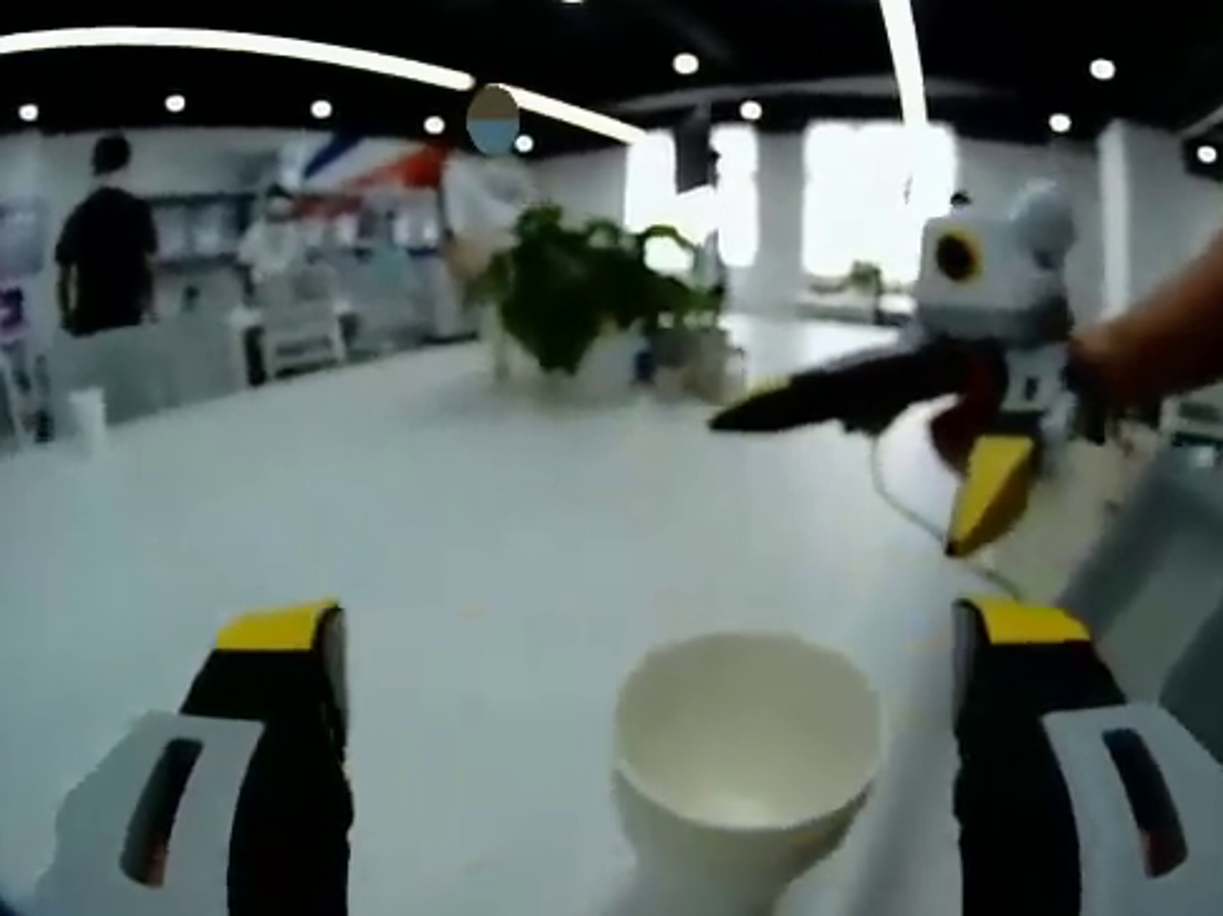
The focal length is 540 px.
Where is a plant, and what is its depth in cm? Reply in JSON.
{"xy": [566, 288], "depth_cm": 74.2}
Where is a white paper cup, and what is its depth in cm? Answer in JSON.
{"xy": [745, 733], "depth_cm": 12.7}
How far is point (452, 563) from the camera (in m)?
0.376
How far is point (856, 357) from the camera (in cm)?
27.1
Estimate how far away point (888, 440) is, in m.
0.652
